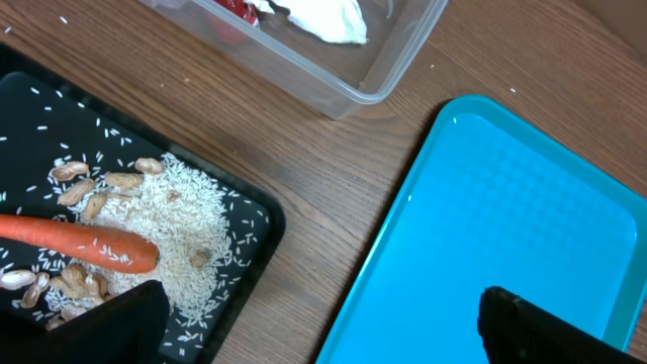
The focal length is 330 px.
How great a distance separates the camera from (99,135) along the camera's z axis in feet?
0.903

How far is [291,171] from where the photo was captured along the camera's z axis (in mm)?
309

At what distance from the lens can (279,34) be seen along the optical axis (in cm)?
31.5

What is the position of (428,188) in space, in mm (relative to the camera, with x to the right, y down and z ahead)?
(105, 5, 333)

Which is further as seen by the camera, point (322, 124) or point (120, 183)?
point (322, 124)

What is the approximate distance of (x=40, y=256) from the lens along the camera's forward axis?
0.260m

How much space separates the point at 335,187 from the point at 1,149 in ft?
0.908

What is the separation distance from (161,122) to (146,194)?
0.065m

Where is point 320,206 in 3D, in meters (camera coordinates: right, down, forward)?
(-0.004, 0.022, 0.312)

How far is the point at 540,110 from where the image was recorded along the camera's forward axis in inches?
14.55

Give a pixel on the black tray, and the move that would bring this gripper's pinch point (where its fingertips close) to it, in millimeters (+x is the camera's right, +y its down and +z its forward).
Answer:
[29, 131], offset (-241, -76, 171)

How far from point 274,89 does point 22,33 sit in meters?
0.212

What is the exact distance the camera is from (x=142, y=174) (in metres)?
0.278

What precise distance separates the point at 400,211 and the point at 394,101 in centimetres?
11.2

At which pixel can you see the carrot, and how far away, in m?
[82,243], 0.250 m

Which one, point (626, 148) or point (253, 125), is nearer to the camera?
point (253, 125)

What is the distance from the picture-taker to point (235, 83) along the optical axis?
0.304 metres

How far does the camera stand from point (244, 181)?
0.293m

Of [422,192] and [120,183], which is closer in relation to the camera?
[120,183]
